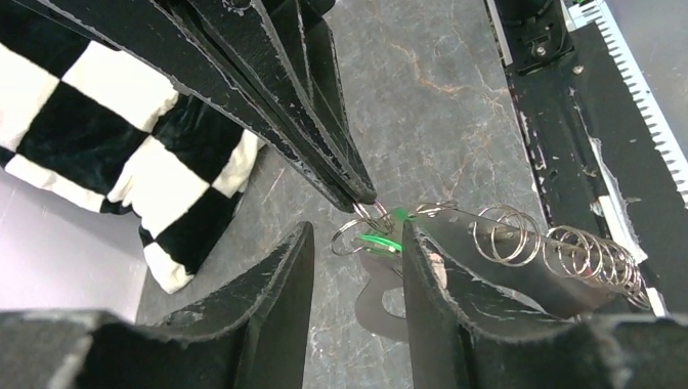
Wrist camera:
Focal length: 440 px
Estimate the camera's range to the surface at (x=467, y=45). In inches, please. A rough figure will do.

about 24in

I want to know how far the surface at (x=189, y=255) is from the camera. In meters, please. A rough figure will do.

about 0.72m

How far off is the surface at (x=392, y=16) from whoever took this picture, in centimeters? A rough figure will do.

about 73cm

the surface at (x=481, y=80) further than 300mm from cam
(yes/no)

yes

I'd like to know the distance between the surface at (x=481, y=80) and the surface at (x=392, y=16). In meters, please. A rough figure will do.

about 0.24m

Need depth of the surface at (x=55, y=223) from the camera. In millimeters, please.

about 773mm

